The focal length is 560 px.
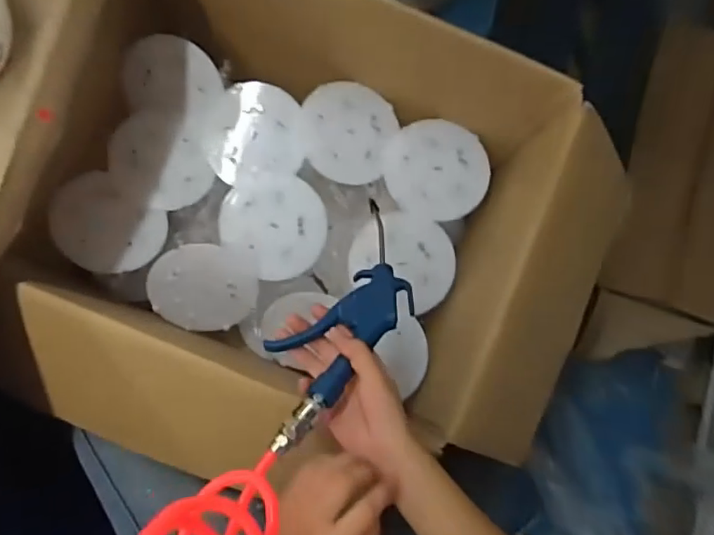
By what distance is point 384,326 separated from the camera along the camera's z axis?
48.3 cm

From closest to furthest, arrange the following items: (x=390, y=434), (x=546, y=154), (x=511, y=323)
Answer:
1. (x=390, y=434)
2. (x=511, y=323)
3. (x=546, y=154)

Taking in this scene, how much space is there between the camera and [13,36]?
0.452 meters

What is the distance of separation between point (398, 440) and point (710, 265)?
1061mm

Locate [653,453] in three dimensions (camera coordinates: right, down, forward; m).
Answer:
(0.623, 0.394, 1.186)

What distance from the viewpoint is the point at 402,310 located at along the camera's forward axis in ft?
2.204

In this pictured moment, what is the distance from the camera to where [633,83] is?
1352mm

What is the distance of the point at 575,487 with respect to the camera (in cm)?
124.8

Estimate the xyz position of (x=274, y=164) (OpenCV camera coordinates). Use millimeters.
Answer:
(-104, -126, 696)

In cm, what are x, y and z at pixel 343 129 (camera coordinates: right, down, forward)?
(-1.9, -17.0, 70.7)

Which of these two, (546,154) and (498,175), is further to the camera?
(498,175)

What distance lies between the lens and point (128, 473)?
0.605 m

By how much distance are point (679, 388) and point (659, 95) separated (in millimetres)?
625

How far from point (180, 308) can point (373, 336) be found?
0.309 meters

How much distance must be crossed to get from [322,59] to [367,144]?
0.399ft

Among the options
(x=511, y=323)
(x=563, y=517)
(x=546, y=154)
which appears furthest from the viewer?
(x=563, y=517)

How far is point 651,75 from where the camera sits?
1.243 m

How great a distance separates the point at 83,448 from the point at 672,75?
4.205ft

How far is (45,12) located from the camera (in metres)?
0.464

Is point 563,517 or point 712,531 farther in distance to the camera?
point 563,517

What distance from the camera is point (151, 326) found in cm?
69.1

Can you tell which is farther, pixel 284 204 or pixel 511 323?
pixel 284 204
